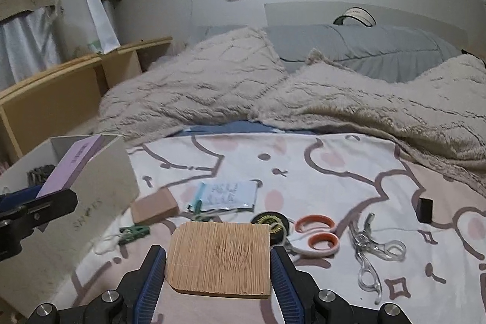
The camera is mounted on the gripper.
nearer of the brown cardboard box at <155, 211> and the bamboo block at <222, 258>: The bamboo block.
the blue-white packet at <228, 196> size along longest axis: 9.7 cm.
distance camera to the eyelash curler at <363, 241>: 22.1 cm.
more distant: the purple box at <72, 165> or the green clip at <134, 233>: The green clip.
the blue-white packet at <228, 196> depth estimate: 34.5 cm.
